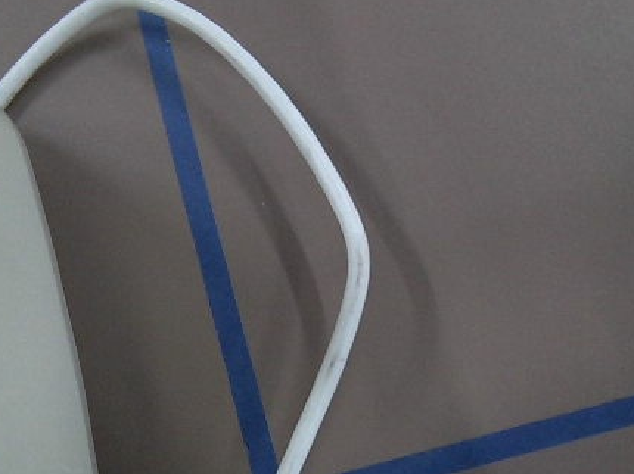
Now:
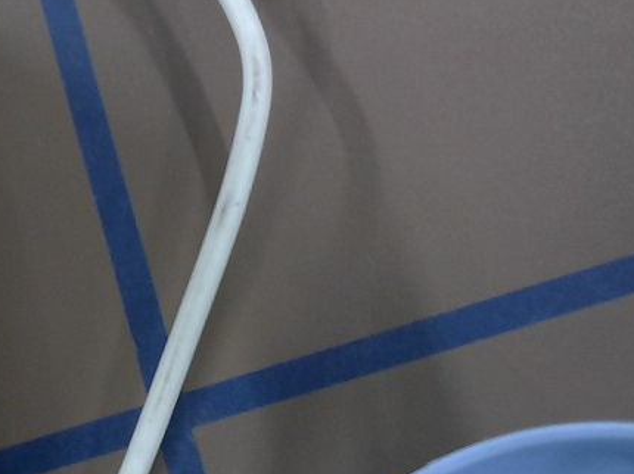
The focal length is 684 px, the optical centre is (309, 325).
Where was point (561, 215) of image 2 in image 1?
[575, 364]
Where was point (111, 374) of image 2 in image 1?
[227, 472]
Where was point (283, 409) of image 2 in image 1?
out of view
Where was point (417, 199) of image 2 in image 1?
[468, 346]
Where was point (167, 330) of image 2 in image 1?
[275, 442]
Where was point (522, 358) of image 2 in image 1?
[544, 472]
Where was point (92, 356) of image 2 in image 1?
[212, 457]
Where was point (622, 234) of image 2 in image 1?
[621, 381]
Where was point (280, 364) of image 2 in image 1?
[360, 469]
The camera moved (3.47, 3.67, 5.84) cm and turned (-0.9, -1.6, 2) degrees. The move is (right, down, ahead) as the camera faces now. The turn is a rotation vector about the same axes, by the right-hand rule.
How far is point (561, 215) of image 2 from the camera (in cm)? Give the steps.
Same point in image 1: (575, 364)
Lens distortion: small
Corrected for the turn = (575, 364) rotated by (0.9, 1.6, -2) degrees = (598, 344)
Disparity in y = 344 − 215 = 129 px
Pixels from centre = 344 − 325 = 19 px
Depth = (focal length × move down − pixels from centre × move ahead) ÷ disparity = (684 × 3.67 − 19 × 5.84) ÷ 129 = (2510.28 − 110.96) ÷ 129 = 2399.32 ÷ 129 = 18.6 cm
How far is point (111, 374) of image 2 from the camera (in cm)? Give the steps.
Same point in image 1: (227, 472)
Lens distortion: small
Corrected for the turn = (227, 472) rotated by (0.9, 1.6, -2) degrees = (252, 463)
Disparity in x = 252 − 111 = 141 px
Pixels from centre = 252 − 309 = -57 px
Depth = (focal length × move right − pixels from centre × move ahead) ÷ disparity = (684 × 3.47 − (-57) × 5.84) ÷ 141 = (2373.48 − (-332.88)) ÷ 141 = 2706.36 ÷ 141 = 19.2 cm
